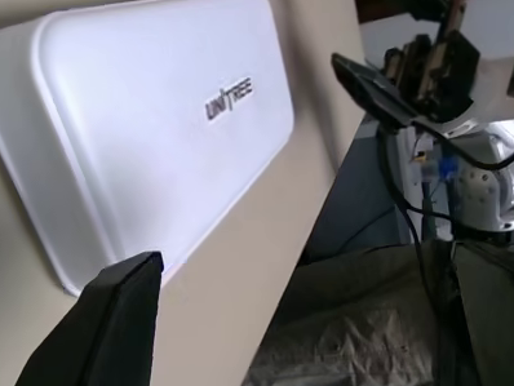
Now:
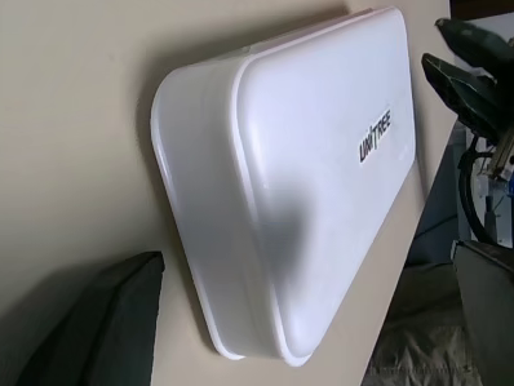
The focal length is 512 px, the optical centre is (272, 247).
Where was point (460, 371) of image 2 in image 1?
[398, 351]
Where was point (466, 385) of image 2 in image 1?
[405, 364]
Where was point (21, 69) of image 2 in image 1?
out of view
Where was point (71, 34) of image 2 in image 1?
out of view
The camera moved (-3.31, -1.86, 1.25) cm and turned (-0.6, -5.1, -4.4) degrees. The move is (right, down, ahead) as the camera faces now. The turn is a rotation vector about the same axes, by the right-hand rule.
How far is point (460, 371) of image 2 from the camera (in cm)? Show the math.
Match in image 1: (398, 351)
Lens distortion: small
Corrected for the turn = (398, 351) rotated by (0.6, 5.1, 4.4) degrees = (439, 359)
Shift in x = 439 - 460 = -21 px
Pixels from centre = 439 - 272 = 167 px
Depth = (focal length * move right - pixels from centre * move ahead) / shift = (512 * (-3.31) - 167 * 1.25) / (-21) = (-1694.72 - 208.75) / (-21) = -1903.47 / (-21) = 90.6 cm
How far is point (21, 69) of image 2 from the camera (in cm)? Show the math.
Match in image 1: out of view, so can't triangulate
Depth by eye ≈ 9.4 cm
